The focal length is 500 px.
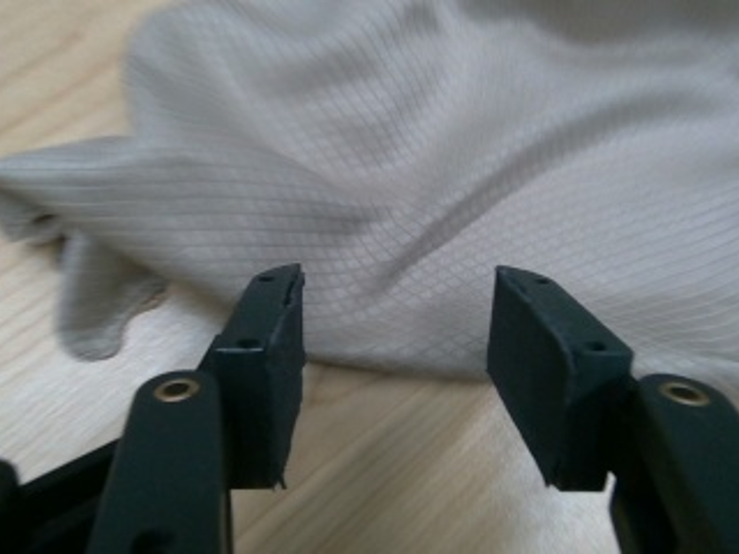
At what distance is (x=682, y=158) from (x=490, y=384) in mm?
87

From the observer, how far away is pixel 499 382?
94mm

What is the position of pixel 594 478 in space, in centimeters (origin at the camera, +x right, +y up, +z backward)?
(3.3, -2.9, -7.4)

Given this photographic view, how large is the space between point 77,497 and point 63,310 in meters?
0.067

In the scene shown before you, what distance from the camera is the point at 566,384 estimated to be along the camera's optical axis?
0.070 metres

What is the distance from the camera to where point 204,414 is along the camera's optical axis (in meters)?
0.061

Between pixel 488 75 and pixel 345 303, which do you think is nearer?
pixel 345 303

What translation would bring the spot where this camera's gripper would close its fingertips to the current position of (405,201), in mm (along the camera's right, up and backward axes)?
(3, 25, -1)

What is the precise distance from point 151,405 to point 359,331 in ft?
0.154

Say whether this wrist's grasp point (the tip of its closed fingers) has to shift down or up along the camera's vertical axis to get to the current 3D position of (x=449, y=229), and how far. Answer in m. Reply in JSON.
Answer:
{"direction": "up", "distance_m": 0.018}

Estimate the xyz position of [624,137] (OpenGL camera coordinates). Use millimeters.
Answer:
(71, 39, -143)

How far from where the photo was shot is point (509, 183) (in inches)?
5.21

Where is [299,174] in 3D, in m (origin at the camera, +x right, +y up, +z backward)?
(-0.015, 0.022, -0.105)

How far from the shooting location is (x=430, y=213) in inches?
4.39

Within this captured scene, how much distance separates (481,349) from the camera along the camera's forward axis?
103mm

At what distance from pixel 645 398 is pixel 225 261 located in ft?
0.240

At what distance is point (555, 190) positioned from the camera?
12.8 cm

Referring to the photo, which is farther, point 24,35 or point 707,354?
point 24,35

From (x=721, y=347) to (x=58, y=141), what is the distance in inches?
6.62

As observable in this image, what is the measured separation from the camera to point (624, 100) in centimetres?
14.3

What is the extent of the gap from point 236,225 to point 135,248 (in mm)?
19

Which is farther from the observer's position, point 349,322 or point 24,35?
point 24,35

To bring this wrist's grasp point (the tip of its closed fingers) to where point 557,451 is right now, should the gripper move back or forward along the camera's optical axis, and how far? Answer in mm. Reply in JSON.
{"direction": "back", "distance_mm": 41}

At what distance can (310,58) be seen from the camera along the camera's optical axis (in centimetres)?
12.4

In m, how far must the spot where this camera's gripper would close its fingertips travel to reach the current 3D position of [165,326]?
0.054
